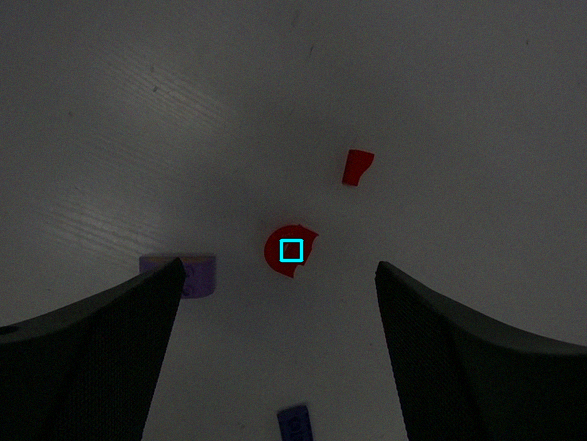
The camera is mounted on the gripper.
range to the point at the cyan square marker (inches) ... 12.6
